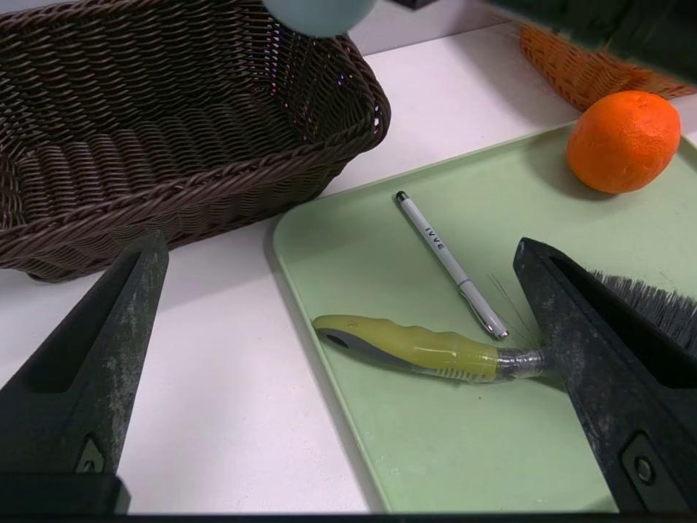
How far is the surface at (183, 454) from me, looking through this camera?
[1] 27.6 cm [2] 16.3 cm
[1] 27.6 cm
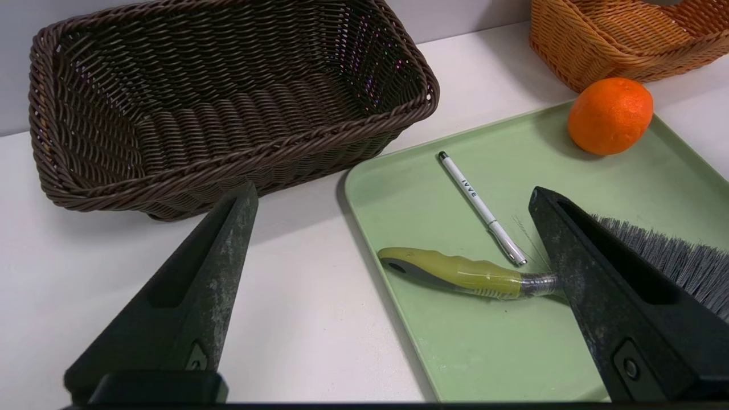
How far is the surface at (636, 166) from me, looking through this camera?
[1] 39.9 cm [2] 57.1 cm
[1] 39.9 cm
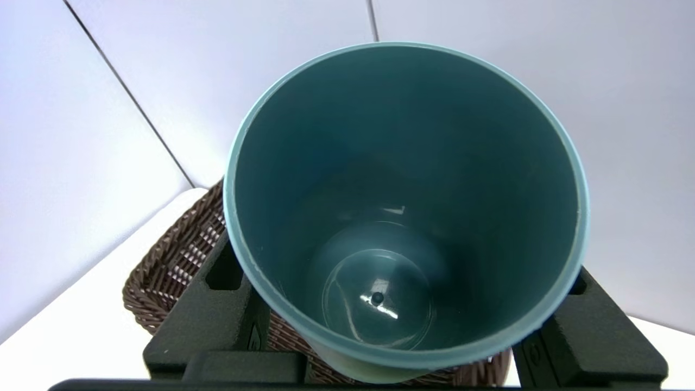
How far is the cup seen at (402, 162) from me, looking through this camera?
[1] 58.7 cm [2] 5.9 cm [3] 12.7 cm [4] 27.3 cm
[3] 12.7 cm
